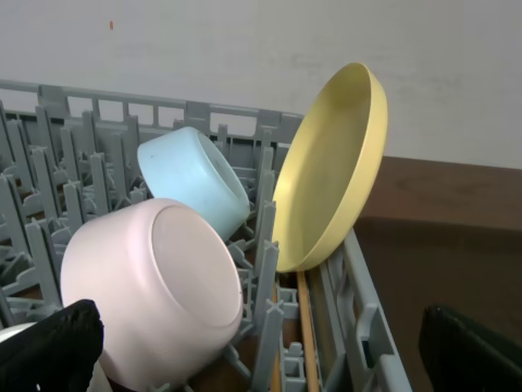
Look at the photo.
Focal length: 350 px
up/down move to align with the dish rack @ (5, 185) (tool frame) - 4.2 centimetres down.
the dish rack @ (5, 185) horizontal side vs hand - Left.
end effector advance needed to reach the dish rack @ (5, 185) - 18.1 centimetres.
